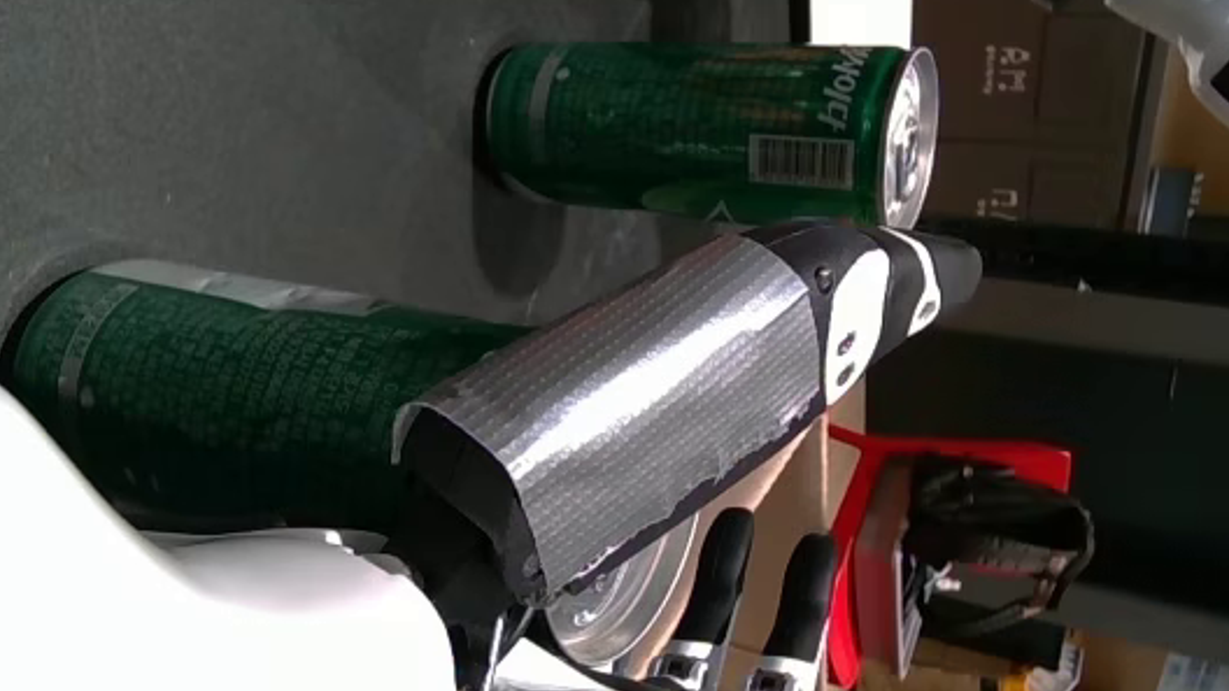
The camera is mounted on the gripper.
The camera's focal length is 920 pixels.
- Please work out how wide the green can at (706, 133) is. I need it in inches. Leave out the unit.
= 1.8
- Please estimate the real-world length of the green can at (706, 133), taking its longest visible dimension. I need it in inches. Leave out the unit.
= 5.2
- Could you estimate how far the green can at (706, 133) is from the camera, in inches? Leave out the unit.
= 9.6
